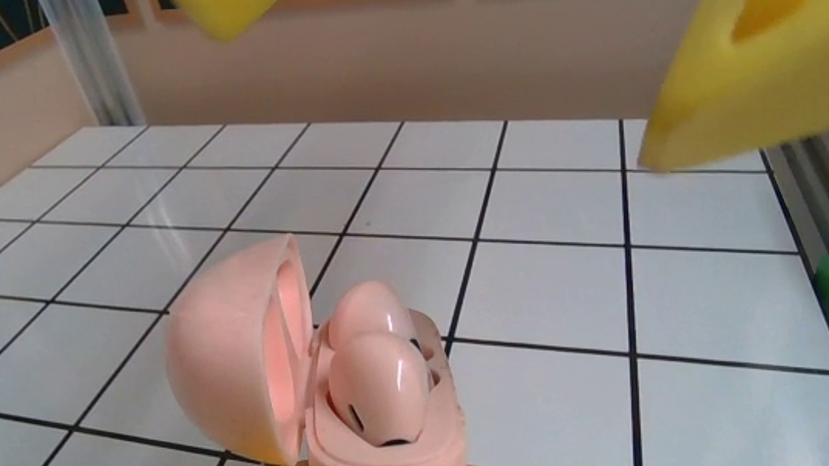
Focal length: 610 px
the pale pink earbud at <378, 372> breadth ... 12 mm
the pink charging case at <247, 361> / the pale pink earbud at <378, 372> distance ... 15 mm
